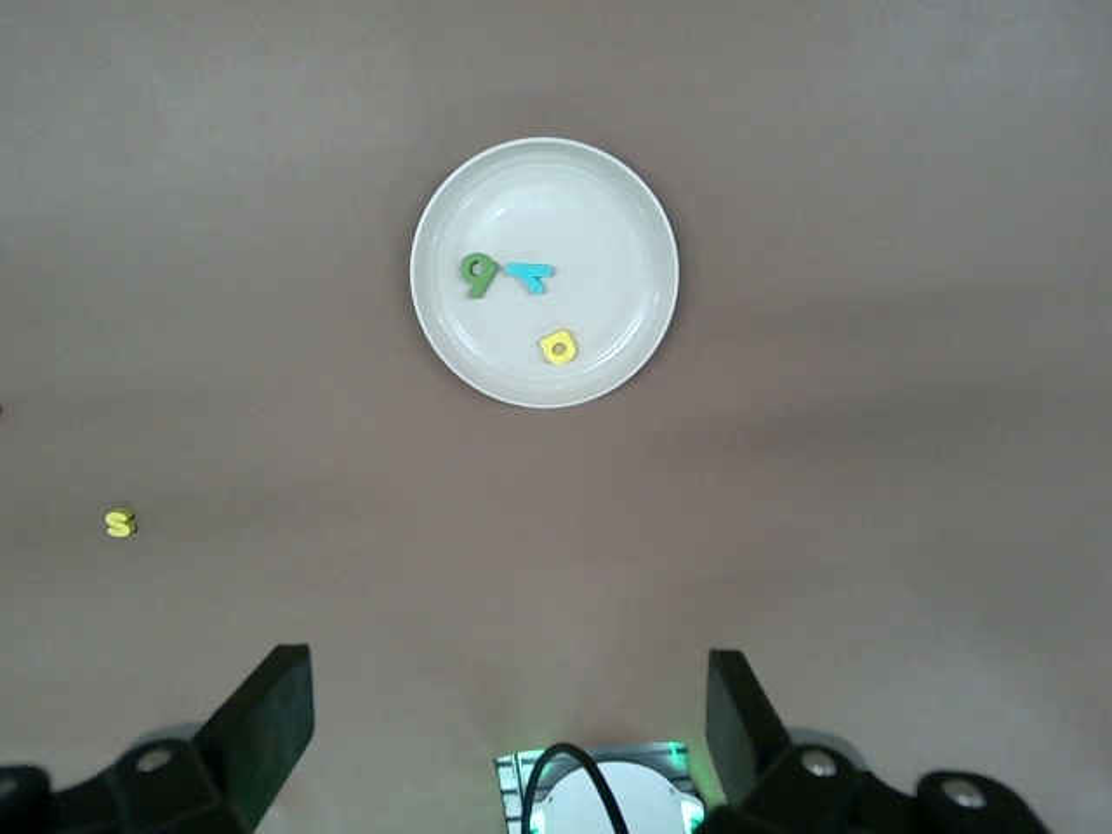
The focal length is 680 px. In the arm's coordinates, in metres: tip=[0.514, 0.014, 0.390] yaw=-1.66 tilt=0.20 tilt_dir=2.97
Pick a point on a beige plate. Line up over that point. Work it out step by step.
Beige plate: at (607, 191)
Where the gripper would land: (549, 342)
Gap right in the image ≈ 0.043 m
Gap up in the image ≈ 0.112 m
Image right, in the arm's axes = (cos(yaw), sin(yaw)) = (cos(-1.66), sin(-1.66)) = (-0.089, -0.996)
Image up, in the arm's axes = (-sin(yaw), cos(yaw)) = (0.996, -0.089)
Move = gap right × image right + gap up × image up = 0.043 × (-0.089, -0.996) + 0.112 × (0.996, -0.089) = (0.108, -0.053) m
New position = tip + move = (0.514, 0.014) + (0.108, -0.053) = (0.622, -0.039) m
Length of the move = √(0.108² + (-0.053)²) = 0.120 m
Already lined up (within 0.02 m)? 0.120 ≥ 0.02, so no
